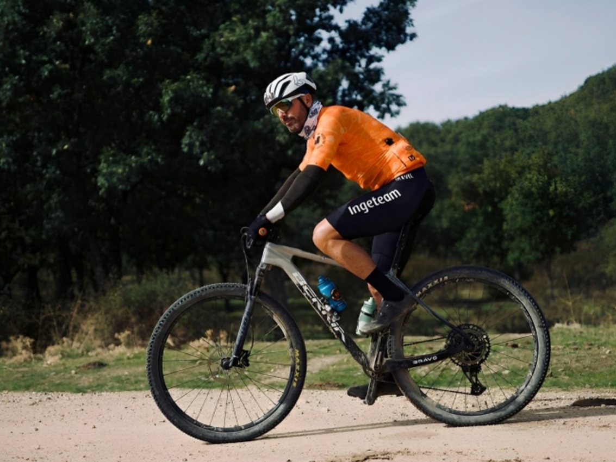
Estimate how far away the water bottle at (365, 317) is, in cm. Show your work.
Opposite edges: (371, 297), (361, 335)
True span ≈ 24.9 cm
Span in pixels = √((371 - 361)² + (335 - 297)²) = 39 px
Focal length ≈ 860 px
Depth = focal length · true span / span in pixels = 860 · 24.9 / 39 = 549.1 cm
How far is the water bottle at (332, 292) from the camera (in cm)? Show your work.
Opposite edges: (319, 276), (342, 311)
True span ≈ 26.2 cm
Span in pixels = √((342 - 319)² + (311 - 276)²) = 42 px
Depth = focal length · true span / span in pixels = 860 · 26.2 / 42 = 536.5 cm
